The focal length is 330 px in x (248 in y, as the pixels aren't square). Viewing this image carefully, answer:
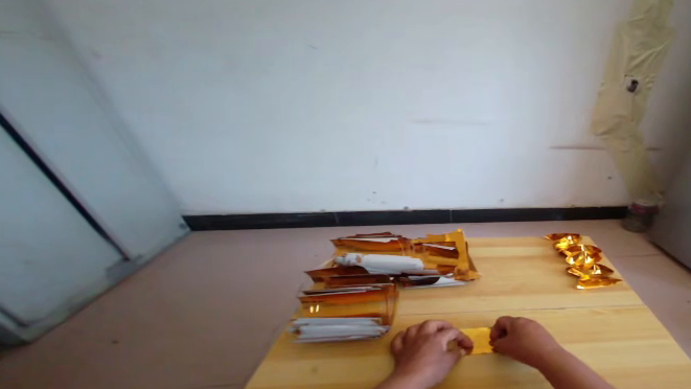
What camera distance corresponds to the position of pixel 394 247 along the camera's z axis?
70.9 centimetres

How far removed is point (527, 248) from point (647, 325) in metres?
0.32

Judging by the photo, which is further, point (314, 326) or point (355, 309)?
point (355, 309)

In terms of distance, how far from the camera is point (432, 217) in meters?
1.87

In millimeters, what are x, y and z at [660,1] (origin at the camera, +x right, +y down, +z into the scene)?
(1160, -1038, 1042)

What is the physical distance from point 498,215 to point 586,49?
1157 millimetres

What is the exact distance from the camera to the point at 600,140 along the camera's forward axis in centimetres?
136.3

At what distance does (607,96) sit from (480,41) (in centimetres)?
64.4

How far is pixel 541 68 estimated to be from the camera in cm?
133.8

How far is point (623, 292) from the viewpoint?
17.48 inches

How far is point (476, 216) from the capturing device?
1863 mm

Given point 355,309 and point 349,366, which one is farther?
point 355,309

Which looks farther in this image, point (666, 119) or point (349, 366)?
point (666, 119)

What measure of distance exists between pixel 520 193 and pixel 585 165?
0.39m

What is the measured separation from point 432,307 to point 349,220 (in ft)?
4.76

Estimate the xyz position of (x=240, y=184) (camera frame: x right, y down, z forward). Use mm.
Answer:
(-471, -53, 2056)

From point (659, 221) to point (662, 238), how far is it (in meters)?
0.14

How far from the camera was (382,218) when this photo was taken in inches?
76.93

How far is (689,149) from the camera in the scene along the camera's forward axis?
3.746 ft

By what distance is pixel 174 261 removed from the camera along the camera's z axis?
1.97 metres

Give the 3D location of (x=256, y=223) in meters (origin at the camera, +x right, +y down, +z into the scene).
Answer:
(-0.436, 0.221, 2.156)
